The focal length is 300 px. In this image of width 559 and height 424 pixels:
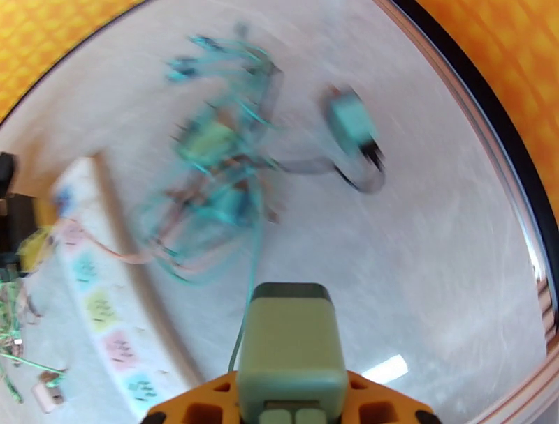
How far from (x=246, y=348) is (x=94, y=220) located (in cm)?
23.8

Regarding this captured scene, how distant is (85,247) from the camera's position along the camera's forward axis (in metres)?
0.228

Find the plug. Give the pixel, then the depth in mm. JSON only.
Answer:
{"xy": [293, 342], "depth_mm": 73}

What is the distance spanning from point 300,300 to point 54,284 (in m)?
0.329

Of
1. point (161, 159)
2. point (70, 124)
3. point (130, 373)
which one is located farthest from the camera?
point (70, 124)

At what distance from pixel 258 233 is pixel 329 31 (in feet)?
0.804

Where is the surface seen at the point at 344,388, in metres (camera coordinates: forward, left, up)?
(0.061, -0.013, -0.038)

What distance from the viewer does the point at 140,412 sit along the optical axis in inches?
7.95

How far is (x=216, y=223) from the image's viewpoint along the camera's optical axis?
0.830 ft

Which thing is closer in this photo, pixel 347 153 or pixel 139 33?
pixel 347 153

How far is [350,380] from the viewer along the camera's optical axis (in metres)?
0.079

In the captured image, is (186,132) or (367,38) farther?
(367,38)

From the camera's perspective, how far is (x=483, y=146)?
9.80 inches

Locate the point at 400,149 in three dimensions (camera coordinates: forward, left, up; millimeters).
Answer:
(252, -104, 73)

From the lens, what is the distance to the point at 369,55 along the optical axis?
0.883ft

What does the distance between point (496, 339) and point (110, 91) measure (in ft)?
1.717

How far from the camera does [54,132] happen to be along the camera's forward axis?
0.952 ft

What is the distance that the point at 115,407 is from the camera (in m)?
0.233
